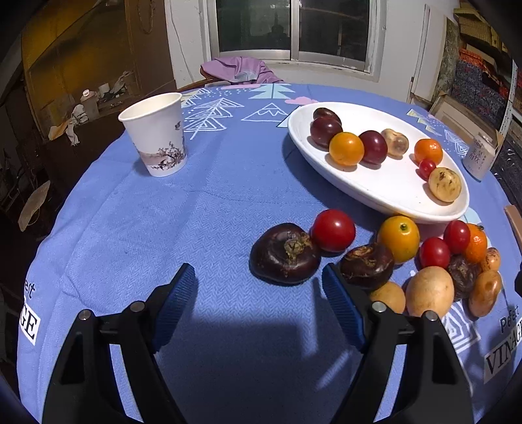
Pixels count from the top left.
Write the position of the white paper cup relative to the camera as x, y, z, in mm, using the axes x right, y down, z forward.
(-100, -88, 158)

